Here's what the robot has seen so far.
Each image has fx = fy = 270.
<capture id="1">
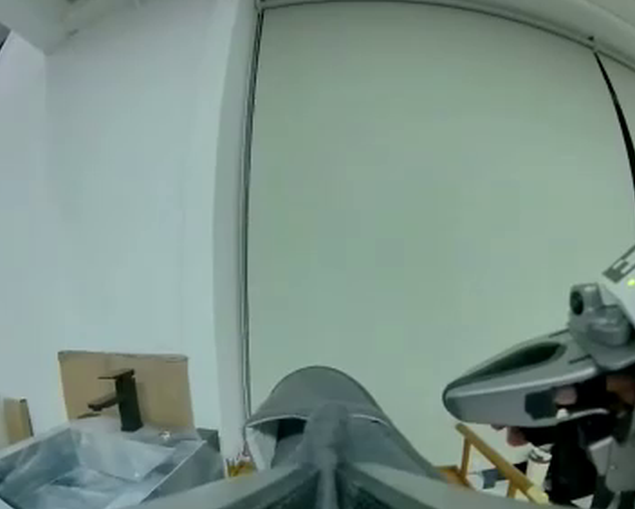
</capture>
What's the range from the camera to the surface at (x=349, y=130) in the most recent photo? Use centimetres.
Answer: about 98.3 centimeters
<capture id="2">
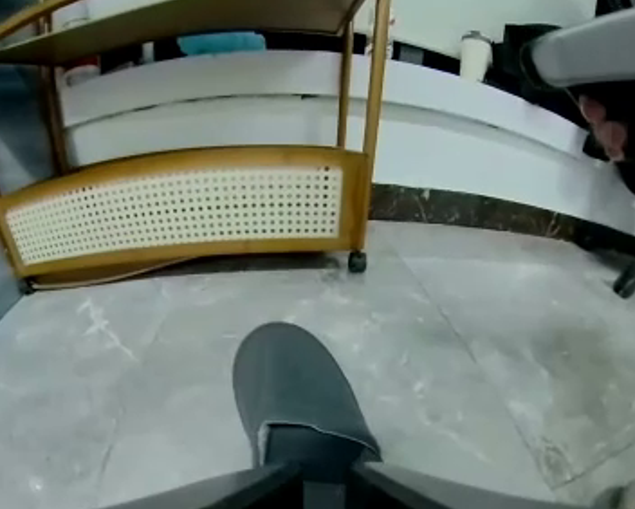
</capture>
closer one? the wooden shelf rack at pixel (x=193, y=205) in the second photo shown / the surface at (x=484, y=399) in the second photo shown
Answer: the surface at (x=484, y=399) in the second photo shown
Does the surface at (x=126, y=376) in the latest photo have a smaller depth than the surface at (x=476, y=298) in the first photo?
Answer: yes
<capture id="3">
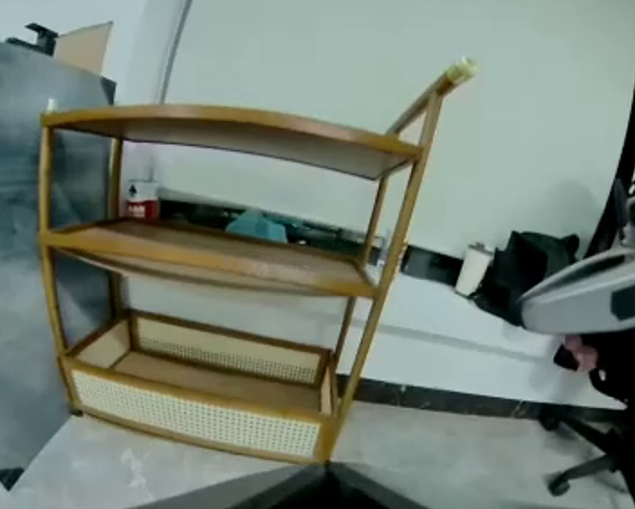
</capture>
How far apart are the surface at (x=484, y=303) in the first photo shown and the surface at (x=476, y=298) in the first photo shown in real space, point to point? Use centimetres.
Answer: about 3.3 centimeters
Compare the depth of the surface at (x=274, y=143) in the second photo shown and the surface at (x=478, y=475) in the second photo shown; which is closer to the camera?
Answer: the surface at (x=478, y=475) in the second photo shown
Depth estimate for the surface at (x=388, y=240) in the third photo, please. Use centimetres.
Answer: about 85.1 centimeters
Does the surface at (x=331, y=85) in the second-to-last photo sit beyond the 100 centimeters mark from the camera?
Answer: no
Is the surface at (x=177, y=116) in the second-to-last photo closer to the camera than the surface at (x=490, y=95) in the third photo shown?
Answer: yes
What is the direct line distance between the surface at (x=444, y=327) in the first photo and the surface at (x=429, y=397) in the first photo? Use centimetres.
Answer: about 24.1 centimeters
